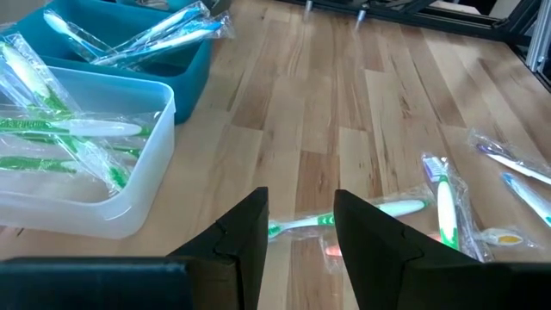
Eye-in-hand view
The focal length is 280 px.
Estimate how far from the lens the spot at (251, 157) is. Give it in cm.
Answer: About 29.9 centimetres.
the spot at (429, 248) or the spot at (325, 166) nearer to camera
Answer: Looks like the spot at (429, 248).
Distance from the spot at (208, 125) to the spot at (325, 166) (cm)?
Answer: About 14.1 centimetres.
